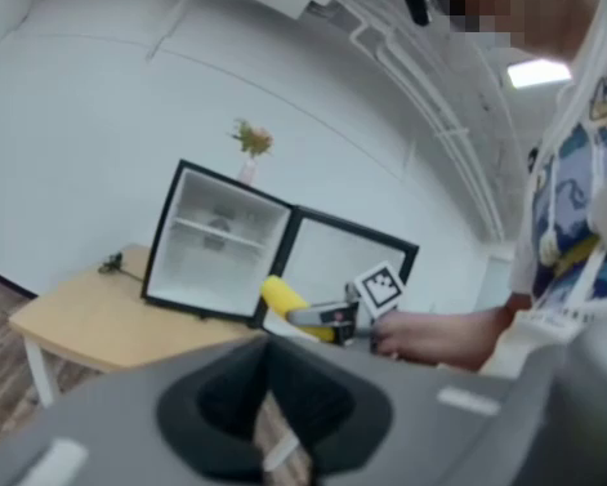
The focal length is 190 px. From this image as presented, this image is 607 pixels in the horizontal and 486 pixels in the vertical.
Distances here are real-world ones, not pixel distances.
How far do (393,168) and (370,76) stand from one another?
1.04 meters

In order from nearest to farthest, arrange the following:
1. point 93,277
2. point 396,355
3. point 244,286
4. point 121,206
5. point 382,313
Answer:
point 382,313, point 396,355, point 93,277, point 244,286, point 121,206

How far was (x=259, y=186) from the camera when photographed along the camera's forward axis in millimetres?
1312

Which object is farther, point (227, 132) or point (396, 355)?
point (227, 132)

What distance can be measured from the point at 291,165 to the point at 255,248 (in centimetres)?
88.0

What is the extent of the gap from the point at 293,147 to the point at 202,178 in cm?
105.0

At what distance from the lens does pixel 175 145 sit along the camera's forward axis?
0.99m

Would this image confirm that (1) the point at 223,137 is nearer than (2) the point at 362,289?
No

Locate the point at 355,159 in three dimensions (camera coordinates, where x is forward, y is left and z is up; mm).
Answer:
(1703, -485, 755)

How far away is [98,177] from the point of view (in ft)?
2.53

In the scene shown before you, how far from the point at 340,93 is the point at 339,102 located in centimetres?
11.0

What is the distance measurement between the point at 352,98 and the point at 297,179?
1.07m

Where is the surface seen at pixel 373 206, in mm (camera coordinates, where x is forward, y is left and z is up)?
(1882, -684, 347)

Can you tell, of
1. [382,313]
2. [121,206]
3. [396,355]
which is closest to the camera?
[382,313]

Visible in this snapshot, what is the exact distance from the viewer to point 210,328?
21.87 inches

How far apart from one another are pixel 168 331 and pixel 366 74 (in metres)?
2.65

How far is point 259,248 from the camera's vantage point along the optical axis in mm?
753

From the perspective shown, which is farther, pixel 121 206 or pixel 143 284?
pixel 121 206

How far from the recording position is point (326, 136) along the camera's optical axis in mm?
1527

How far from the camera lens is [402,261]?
0.57 m

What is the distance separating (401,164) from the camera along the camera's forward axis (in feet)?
6.74

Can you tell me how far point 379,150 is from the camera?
185.6 centimetres

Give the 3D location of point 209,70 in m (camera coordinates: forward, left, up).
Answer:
(0.996, 0.612, 1.247)
